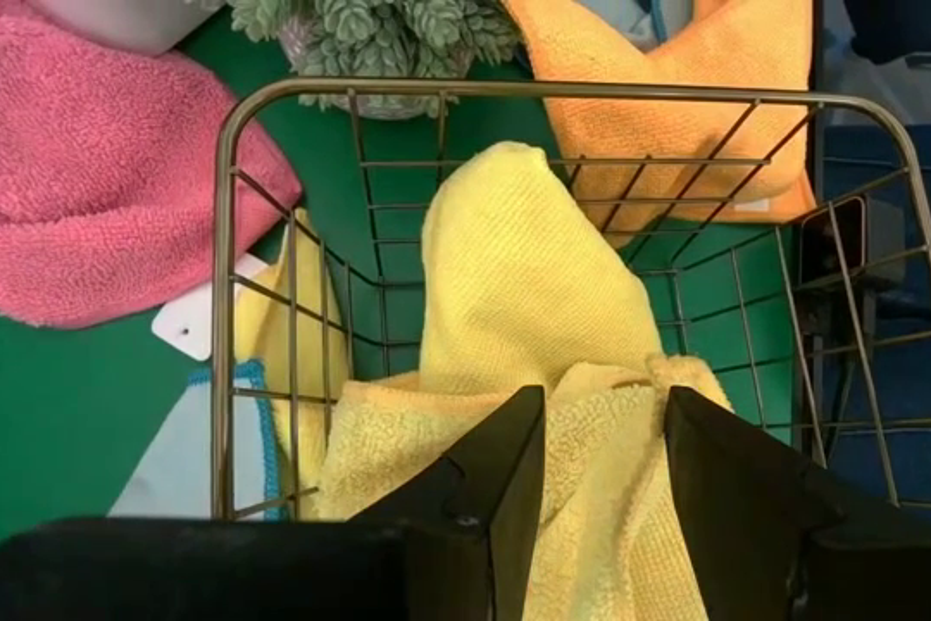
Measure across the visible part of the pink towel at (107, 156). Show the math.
Real size ~ 11.4 cm
Edges: (107, 49), (107, 318)
Apparent size = 318 - 49 = 269 px
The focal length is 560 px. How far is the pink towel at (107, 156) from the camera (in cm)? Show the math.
Depth = focal length * real size / apparent size = 560 * 11.4 / 269 = 23.7 cm
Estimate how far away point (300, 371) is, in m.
0.21
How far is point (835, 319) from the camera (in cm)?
30.2
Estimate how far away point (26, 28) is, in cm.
22.1
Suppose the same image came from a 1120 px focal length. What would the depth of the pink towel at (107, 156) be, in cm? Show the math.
Depth = focal length * real size / apparent size = 1120 * 11.4 / 269 = 47.5 cm
